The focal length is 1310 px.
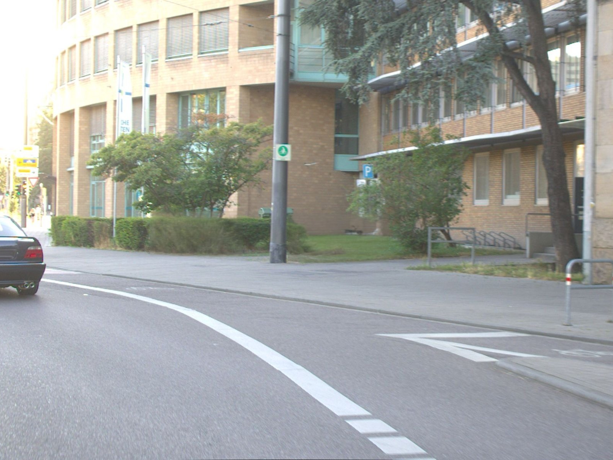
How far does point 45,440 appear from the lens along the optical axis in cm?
831

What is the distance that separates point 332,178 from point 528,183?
18.6 metres

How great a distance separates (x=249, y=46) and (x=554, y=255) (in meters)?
27.0

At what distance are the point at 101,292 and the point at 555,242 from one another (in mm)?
15433

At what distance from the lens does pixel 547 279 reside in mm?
26089

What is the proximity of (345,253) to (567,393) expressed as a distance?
78.7 ft

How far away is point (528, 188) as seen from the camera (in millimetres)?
43669

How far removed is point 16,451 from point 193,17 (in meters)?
54.2

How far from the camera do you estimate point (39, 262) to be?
20859 mm

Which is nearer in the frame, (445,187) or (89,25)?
(445,187)

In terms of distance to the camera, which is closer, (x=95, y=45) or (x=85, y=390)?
(x=85, y=390)

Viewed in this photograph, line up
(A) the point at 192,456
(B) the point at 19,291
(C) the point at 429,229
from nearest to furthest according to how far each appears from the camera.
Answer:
(A) the point at 192,456 < (B) the point at 19,291 < (C) the point at 429,229

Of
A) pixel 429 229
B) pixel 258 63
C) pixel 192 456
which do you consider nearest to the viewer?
pixel 192 456

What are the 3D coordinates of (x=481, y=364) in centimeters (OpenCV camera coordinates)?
(165, 126, 1236)

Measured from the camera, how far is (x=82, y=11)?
7384 centimetres

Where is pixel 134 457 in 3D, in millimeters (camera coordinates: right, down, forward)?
(-1018, 1338, 7754)

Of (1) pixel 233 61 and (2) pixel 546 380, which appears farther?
(1) pixel 233 61

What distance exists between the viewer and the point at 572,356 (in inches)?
526

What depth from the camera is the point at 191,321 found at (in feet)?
55.8

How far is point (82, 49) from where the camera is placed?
73.9m

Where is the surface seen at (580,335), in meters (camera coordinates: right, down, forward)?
(3.28, 1.26, 15.75)

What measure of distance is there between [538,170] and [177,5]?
26.2 m

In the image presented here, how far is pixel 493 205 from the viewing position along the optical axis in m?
45.0
